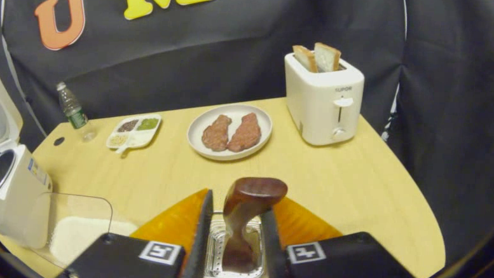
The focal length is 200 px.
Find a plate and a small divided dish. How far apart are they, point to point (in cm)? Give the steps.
Plate: at (234, 111), depth ≈ 57.4 cm
Small divided dish: at (133, 133), depth ≈ 55.7 cm
Offset in the image plane ≈ 31.3 cm
Depth offset = 57.4 - 55.7 = 1.7 cm
Straight-line distance = √(offset in the image plane² + depth offset²) = √(31.3² + 1.7²) = 31.3 cm
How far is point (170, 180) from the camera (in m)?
0.39
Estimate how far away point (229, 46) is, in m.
0.68
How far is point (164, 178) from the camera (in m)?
0.40
